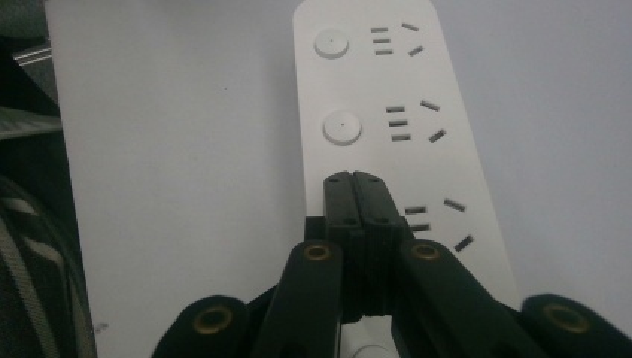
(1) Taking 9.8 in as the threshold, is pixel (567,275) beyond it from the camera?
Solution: Nope.
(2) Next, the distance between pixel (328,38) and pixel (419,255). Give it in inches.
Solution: My estimate is 4.3 in.
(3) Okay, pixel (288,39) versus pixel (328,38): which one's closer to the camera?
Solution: Pixel (328,38) is nearer.
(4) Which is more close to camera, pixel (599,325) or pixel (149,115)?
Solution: Pixel (599,325), I think.
